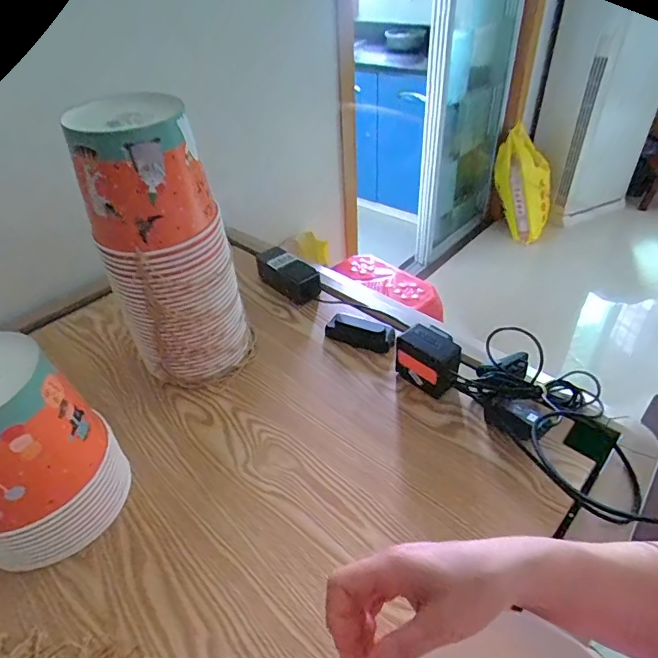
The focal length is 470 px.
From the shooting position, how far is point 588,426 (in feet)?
1.92

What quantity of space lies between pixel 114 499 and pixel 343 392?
12.44 inches

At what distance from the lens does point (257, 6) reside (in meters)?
1.27

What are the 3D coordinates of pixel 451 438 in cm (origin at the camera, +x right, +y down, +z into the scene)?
(15.6, 13.9, 59.5)

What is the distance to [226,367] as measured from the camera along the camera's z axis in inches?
27.75

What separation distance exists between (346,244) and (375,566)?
1.59 metres

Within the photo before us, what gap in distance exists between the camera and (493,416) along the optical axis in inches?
23.33

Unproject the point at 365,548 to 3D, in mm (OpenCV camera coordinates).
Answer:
(39, 232, 493)

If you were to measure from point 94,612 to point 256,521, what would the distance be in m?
0.17

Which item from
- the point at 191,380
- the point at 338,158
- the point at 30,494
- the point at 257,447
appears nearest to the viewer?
the point at 30,494

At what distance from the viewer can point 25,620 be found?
455 mm

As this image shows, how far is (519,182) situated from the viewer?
2376 millimetres

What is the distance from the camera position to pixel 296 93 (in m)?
1.37

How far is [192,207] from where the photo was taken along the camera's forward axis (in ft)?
1.88

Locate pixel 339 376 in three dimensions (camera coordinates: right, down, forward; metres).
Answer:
(0.016, 0.070, 0.693)

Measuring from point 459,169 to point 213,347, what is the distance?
2.40 meters

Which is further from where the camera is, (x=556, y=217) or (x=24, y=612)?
(x=556, y=217)

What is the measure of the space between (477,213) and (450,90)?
68.9 cm

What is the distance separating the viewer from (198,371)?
676 mm

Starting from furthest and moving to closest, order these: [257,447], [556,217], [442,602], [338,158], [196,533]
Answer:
[556,217]
[338,158]
[257,447]
[196,533]
[442,602]

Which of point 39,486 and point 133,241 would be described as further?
point 133,241

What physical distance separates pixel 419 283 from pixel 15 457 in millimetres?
926

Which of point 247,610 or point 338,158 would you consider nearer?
point 247,610
